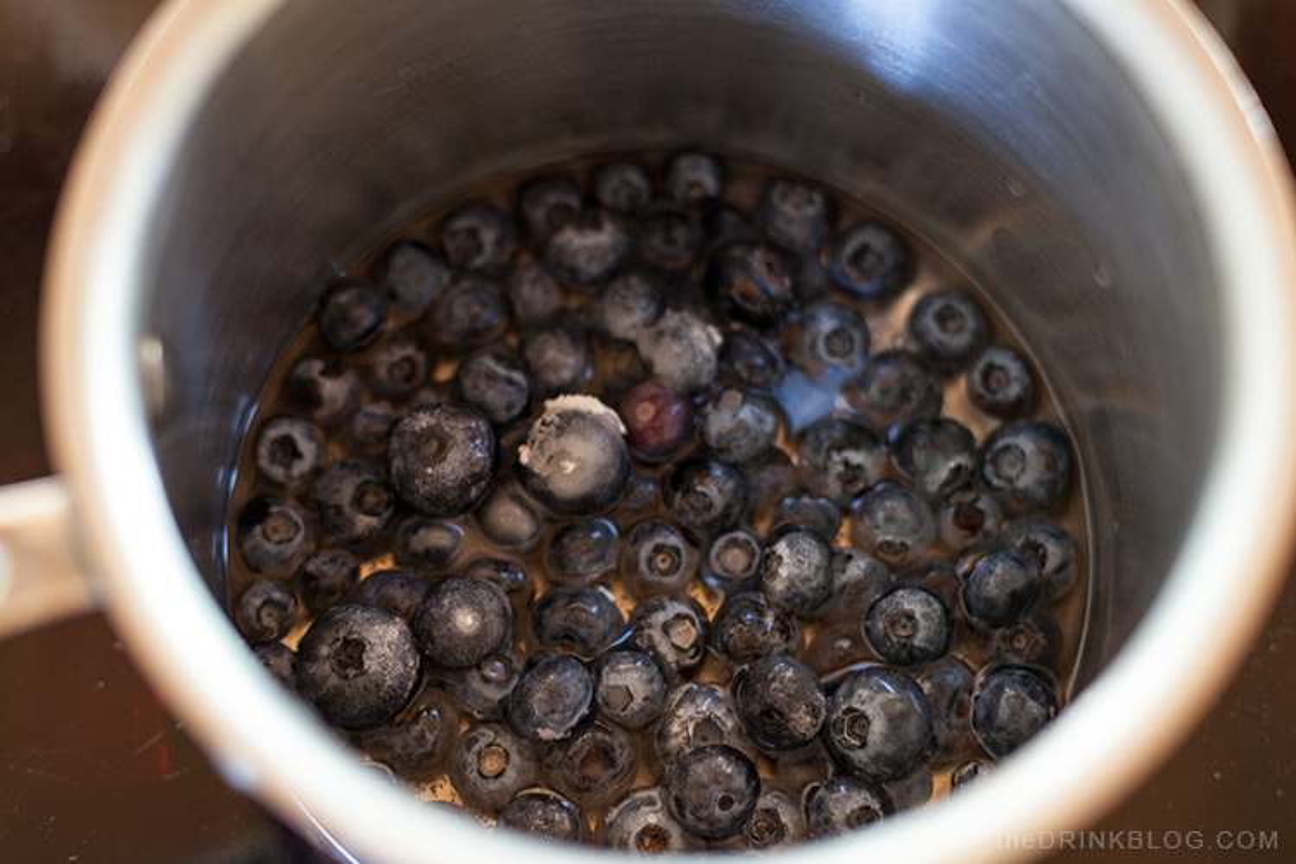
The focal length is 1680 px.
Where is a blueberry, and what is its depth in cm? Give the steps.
Location: (356, 666)
Edges: (341, 603), (372, 726)
Size in the image = √((372 − 341)² + (726 − 603)²) = 127 px
Real size ≈ 1.8 cm
Depth = focal length × real size / size in the image = 1680 × 1.8 / 127 = 23.8 cm
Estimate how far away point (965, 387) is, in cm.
27.4
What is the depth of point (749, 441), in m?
0.262
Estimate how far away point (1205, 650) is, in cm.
18.5
